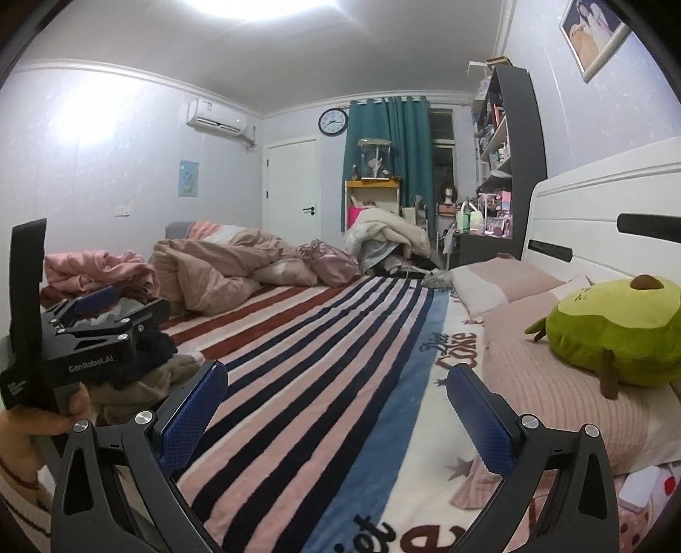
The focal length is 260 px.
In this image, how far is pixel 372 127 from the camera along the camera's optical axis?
281.3cm

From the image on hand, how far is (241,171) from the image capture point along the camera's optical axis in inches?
127.16

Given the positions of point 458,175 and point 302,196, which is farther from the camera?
point 302,196

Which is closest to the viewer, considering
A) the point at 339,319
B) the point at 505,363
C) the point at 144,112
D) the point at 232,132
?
the point at 505,363

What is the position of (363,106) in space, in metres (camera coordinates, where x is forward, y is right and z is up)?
(2.793, 0.381, 2.372)

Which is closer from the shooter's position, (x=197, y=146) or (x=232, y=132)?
(x=197, y=146)

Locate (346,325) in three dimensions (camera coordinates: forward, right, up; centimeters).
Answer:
(85.1, 4.0, -11.7)

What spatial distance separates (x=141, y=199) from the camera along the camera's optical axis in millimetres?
1947

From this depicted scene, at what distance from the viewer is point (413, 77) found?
2237mm

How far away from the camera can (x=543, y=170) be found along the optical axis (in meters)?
1.11

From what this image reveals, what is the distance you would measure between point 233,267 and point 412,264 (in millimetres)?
1499

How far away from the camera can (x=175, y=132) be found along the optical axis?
2113mm

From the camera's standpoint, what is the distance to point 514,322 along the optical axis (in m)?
0.58

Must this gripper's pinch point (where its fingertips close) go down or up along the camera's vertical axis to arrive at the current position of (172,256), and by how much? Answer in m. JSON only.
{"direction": "up", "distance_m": 0.142}

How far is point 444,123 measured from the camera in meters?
2.63

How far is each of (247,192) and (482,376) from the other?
12.016 feet

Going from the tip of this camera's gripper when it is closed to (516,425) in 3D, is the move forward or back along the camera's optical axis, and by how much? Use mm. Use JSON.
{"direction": "back", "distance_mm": 60}

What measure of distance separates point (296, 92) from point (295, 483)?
3850 millimetres

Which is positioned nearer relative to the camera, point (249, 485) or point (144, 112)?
point (249, 485)

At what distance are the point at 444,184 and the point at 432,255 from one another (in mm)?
1321

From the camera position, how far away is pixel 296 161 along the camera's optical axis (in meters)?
3.38

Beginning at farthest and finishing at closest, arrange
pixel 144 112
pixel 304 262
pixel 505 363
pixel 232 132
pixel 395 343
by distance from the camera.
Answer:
pixel 232 132 → pixel 144 112 → pixel 304 262 → pixel 395 343 → pixel 505 363

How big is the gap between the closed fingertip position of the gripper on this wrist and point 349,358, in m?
0.53

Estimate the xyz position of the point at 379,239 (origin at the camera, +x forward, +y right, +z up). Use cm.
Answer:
(198.7, 34.8, 38.3)

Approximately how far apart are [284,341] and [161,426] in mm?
670

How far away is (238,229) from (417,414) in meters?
1.31

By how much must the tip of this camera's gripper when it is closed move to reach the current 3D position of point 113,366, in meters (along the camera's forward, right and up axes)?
(-0.014, -0.138, -0.011)
